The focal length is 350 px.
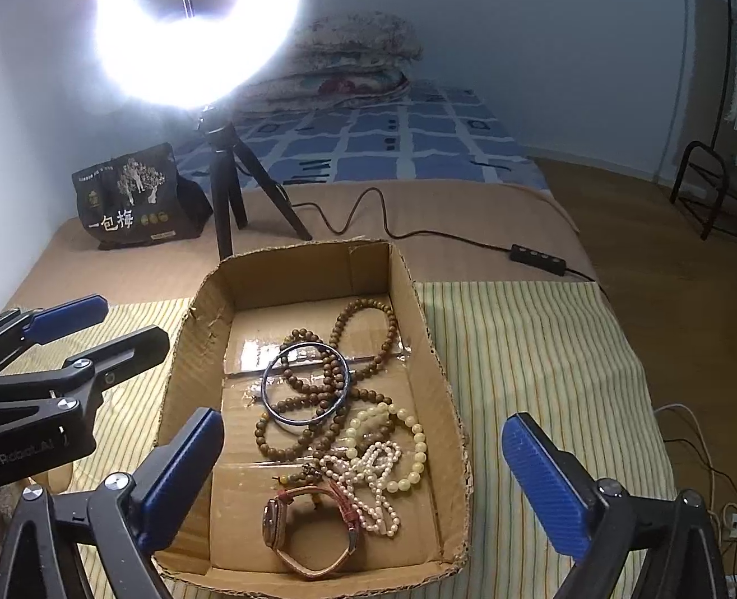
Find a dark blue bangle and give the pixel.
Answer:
[305, 388]

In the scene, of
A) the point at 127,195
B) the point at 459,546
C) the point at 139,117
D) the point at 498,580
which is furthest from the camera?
the point at 139,117

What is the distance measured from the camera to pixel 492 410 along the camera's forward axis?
24.1 cm

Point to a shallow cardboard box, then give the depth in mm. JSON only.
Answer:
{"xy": [435, 370], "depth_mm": 209}

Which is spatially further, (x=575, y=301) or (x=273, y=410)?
(x=575, y=301)

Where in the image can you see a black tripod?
(228, 202)

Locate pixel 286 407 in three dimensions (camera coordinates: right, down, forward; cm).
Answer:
(-6.3, 8.3, 25.1)

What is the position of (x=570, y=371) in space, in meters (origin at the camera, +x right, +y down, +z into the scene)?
(0.173, 0.060, 0.254)

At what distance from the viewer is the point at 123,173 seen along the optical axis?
387 mm

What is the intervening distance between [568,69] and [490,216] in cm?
137.6

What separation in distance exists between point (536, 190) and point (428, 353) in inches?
16.60

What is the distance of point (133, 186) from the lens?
15.75 inches

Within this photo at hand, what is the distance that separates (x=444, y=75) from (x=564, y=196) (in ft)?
2.368

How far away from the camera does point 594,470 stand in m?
0.195

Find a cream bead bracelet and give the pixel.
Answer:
(402, 449)

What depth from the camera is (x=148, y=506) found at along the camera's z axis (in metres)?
0.057

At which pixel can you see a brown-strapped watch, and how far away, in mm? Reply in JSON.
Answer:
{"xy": [312, 535], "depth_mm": 180}

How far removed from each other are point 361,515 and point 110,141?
991mm

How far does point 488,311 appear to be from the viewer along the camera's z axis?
0.315 metres

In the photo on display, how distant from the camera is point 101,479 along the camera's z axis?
0.659ft

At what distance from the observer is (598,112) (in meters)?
1.219

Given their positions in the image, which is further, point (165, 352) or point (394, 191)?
point (394, 191)

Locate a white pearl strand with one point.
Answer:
(379, 482)
